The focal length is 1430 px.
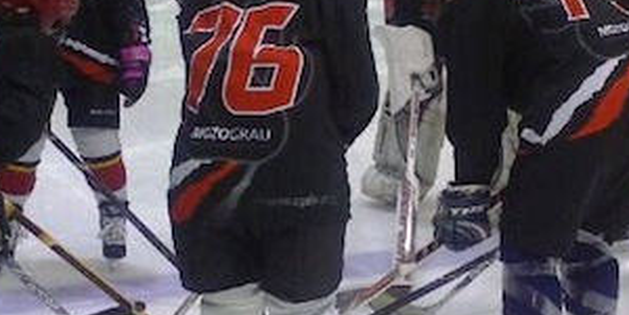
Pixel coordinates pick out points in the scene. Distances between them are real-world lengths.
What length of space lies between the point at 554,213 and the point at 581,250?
0.26 meters

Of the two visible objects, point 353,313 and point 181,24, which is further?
point 353,313

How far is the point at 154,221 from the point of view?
371 centimetres

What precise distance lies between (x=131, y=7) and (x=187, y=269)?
1.43 meters

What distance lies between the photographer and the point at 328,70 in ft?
6.55

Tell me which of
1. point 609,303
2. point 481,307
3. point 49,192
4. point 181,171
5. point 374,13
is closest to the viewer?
point 181,171

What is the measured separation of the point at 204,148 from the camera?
199 cm

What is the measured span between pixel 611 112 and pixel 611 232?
0.25m

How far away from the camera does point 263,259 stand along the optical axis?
2026 mm

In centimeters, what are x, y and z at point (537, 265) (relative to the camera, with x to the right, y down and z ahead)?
(37, 18, 238)

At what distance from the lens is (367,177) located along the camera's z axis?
4.02 metres

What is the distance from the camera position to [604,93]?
229 cm

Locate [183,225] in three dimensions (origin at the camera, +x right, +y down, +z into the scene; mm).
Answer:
(-184, 96, 2012)

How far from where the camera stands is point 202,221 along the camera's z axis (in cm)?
199

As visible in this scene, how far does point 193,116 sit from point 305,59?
0.18 meters

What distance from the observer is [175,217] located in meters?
2.03

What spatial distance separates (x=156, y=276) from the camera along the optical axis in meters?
3.26

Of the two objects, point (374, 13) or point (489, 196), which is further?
point (374, 13)

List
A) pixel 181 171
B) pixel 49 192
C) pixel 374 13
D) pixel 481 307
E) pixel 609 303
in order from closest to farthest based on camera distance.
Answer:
pixel 181 171
pixel 609 303
pixel 481 307
pixel 49 192
pixel 374 13

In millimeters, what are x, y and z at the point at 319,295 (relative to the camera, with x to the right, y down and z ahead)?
(7, 193, 2017)

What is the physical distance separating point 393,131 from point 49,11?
1.81 m

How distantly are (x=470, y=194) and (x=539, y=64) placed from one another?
0.24 m

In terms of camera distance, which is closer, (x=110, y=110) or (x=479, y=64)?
(x=479, y=64)
